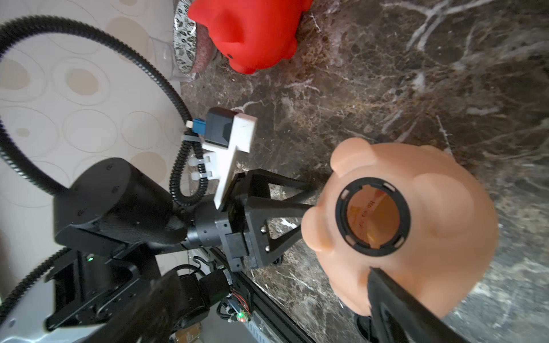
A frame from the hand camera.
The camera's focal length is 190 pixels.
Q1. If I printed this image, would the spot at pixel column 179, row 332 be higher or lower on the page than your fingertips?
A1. The spot at pixel column 179, row 332 is lower in the image.

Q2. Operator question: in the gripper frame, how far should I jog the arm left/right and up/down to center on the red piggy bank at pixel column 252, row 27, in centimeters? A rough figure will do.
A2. The sideways and vertical offset from the gripper's axis to the red piggy bank at pixel column 252, row 27 is 2 cm to the left and 12 cm up.

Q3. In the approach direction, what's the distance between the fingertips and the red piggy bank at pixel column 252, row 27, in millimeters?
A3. Depth-wise, along the approach, the red piggy bank at pixel column 252, row 27 lies in front of the fingers by 170 mm.

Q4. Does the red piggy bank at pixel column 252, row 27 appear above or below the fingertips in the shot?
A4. In the shot, the red piggy bank at pixel column 252, row 27 is above the fingertips.

